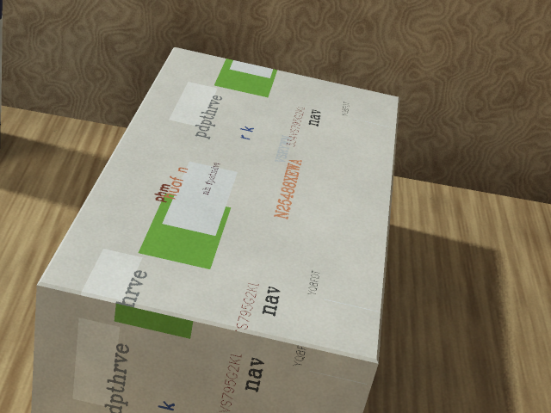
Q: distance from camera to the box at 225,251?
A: 29.9 centimeters.
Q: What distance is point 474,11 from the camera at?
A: 50.2 centimeters.
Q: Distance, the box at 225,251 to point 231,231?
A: 1.1 centimeters.
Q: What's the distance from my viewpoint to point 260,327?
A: 27.3 centimeters.
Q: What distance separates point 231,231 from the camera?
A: 30.8 centimeters.
